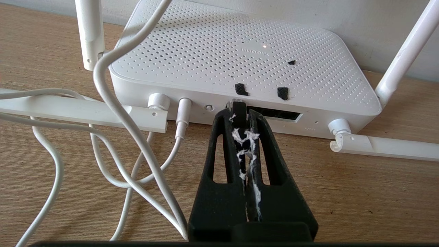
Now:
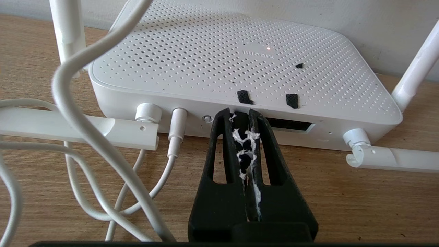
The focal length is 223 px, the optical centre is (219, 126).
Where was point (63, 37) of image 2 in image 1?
[86, 35]
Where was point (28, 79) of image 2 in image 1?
[53, 71]
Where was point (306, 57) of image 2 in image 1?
[298, 55]
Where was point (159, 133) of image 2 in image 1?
[167, 120]
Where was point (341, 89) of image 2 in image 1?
[327, 84]
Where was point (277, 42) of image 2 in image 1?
[273, 40]
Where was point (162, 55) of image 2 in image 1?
[170, 52]
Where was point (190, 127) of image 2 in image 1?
[194, 115]
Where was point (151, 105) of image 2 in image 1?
[161, 95]
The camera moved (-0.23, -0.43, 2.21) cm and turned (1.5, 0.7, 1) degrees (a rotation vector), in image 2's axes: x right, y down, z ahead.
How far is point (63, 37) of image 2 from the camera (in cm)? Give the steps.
In image 1: (86, 35)
Lens distortion: small
With the camera's turn undone = (86, 35) rotated by (-1.5, -0.7, -1) degrees = (82, 43)
Parallax in x = 82 - 63 = 19 px
Pixels from centre = 82 - 219 = -137 px
Depth = (focal length · move right - pixels from centre · move ahead) / parallax = (223 · (-0.23) - (-137) · 2.21) / 19 = (-51.29 - (-302.77)) / 19 = 251.48 / 19 = 13.2 cm
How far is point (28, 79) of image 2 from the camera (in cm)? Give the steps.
In image 1: (53, 71)
Lens distortion: small
With the camera's turn undone = (53, 71) rotated by (-1.5, -0.7, -1) degrees = (49, 80)
Parallax in x = 49 - 28 = 21 px
Pixels from centre = 49 - 219 = -170 px
Depth = (focal length · move right - pixels from centre · move ahead) / parallax = (223 · (-0.23) - (-170) · 2.21) / 21 = (-51.29 - (-375.7)) / 21 = 324.41 / 21 = 15.4 cm
